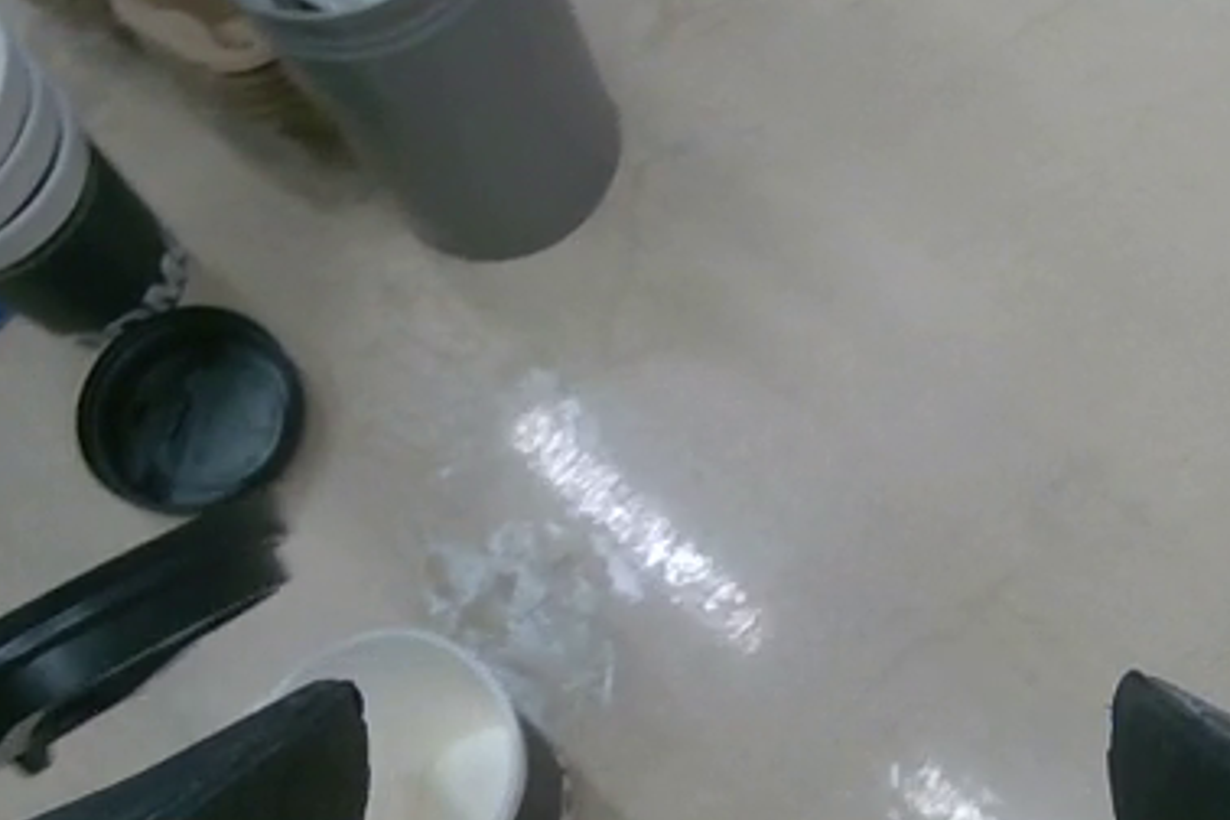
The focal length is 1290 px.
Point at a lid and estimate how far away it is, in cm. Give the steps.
Location: (190, 408)
Edges: (84, 444), (297, 373)
Apparent span = √((297 − 84)² + (444 − 373)²) = 225 px
Real span ≈ 9.2 cm
Depth = focal length × real span / apparent span = 1290 × 9.2 / 225 = 52.7 cm
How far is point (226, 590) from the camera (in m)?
0.27
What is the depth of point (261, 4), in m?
0.42
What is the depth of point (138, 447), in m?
0.54
